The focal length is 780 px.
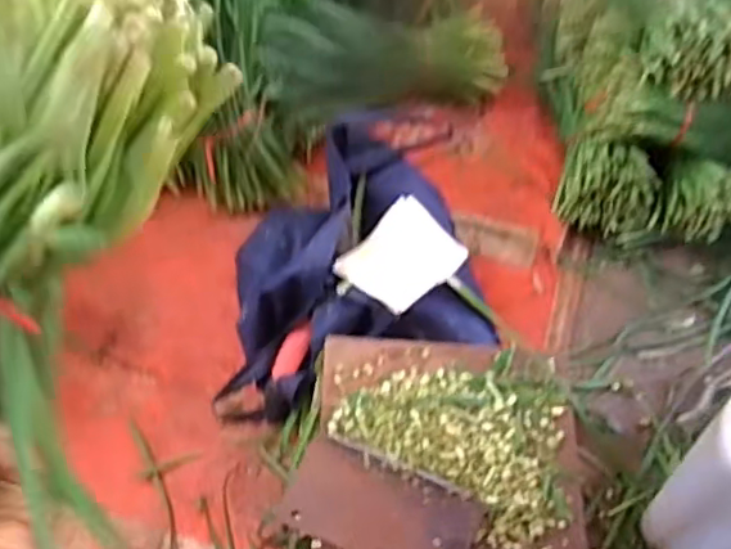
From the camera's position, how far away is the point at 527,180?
117.1 centimetres

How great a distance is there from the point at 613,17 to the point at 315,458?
27.69 inches

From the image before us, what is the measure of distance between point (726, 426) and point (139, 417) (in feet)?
2.093

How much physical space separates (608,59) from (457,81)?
0.283 meters

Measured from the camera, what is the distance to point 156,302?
3.368 ft

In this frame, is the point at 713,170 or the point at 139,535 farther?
the point at 713,170

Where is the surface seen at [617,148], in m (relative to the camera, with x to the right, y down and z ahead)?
(0.319, -0.151, 1.012)

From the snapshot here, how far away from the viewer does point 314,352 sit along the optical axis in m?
0.868

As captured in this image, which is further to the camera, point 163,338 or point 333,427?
point 163,338

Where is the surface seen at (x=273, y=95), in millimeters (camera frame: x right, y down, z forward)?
(-122, -227, 1095)

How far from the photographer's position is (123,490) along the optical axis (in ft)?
2.804

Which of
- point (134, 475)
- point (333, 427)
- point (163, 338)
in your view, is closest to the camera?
point (333, 427)

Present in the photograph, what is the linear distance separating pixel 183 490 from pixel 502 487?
14.33 inches

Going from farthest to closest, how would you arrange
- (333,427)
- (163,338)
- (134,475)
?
(163,338)
(134,475)
(333,427)

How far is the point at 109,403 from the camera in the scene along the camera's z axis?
923 mm

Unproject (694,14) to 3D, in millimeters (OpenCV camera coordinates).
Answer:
(373, -285, 928)

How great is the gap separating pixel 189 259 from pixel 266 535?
0.409m

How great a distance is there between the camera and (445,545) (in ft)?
2.251

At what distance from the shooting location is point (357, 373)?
812mm

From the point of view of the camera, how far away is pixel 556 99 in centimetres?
115.4

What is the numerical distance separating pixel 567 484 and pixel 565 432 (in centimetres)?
5.6

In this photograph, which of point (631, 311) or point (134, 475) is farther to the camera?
point (631, 311)

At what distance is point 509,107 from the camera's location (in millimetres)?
1262
